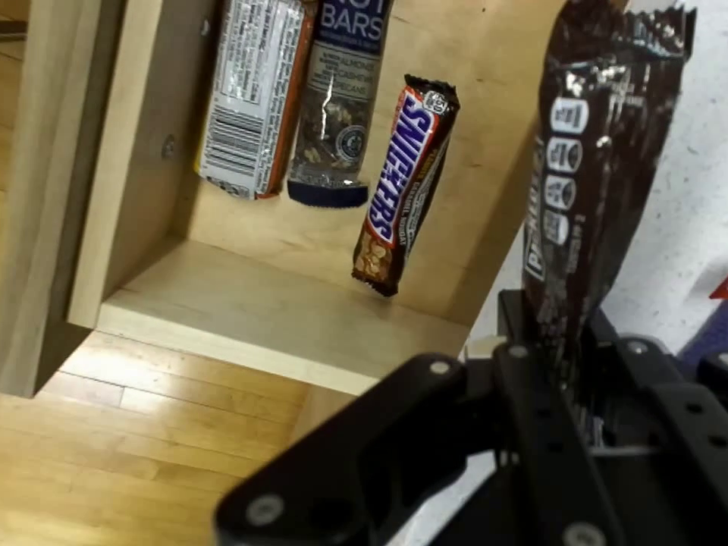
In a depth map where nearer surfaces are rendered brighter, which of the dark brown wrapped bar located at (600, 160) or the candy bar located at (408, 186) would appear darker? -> the candy bar
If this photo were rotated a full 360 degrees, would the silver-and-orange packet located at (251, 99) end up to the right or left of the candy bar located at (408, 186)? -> left
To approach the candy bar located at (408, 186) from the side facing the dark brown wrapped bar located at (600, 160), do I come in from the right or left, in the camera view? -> right
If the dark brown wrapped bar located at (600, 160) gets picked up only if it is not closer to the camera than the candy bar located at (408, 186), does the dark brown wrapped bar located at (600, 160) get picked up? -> no
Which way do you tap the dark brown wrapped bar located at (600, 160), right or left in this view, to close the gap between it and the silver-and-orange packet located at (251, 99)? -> left
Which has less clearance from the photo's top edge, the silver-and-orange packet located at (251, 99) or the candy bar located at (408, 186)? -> the silver-and-orange packet
